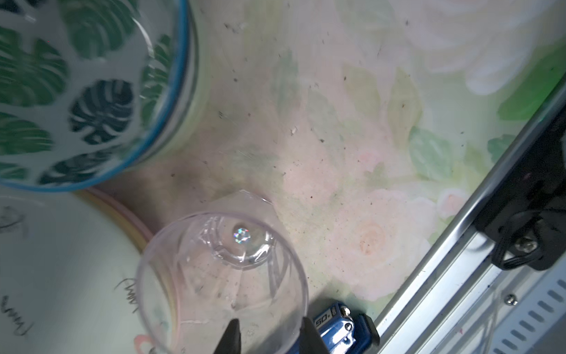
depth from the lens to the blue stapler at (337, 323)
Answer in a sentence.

Relative to the camera, the blue stapler at (337, 323) sits at a depth of 18 cm.

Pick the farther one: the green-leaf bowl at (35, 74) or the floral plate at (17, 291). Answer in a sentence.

When the green-leaf bowl at (35, 74) and the floral plate at (17, 291) are compared by camera distance, the farther is the floral plate.

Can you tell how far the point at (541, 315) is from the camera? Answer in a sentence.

The point at (541, 315) appears at a camera distance of 22 cm.

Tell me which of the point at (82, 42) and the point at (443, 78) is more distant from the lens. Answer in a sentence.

Of the two, the point at (82, 42) and the point at (443, 78), the farther is the point at (443, 78).

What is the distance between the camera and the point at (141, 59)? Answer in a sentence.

The depth of the point at (141, 59) is 13 cm.

